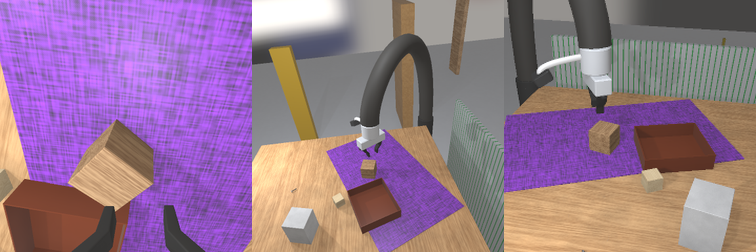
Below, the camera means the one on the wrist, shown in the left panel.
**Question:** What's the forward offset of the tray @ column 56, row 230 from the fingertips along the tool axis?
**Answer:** around 96 mm

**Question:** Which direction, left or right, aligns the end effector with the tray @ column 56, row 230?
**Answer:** left

